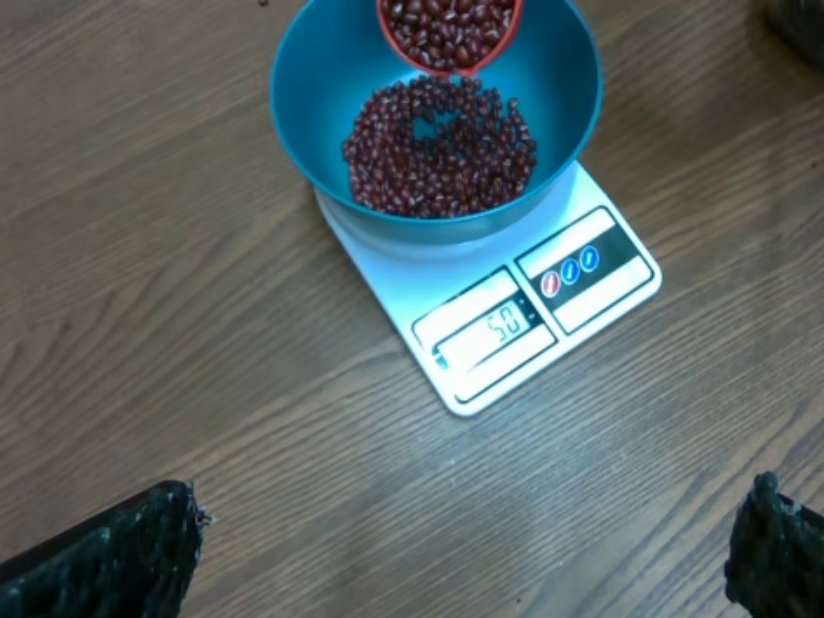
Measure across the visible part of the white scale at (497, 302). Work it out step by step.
True size ≈ 15.0 cm
Edge pixels: (385, 310), (589, 176)
Apparent size = √((589 − 385)² + (310 − 176)²) = 244 px
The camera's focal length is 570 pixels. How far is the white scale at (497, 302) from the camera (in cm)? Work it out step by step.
Depth = focal length × true size ÷ apparent size = 570 × 15.0 ÷ 244 = 35.0 cm
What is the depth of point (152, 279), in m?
0.36
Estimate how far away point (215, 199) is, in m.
0.38
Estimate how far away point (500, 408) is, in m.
0.33
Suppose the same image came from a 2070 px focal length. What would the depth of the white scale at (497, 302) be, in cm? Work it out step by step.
Depth = focal length × true size ÷ apparent size = 2070 × 15.0 ÷ 244 = 127.3 cm
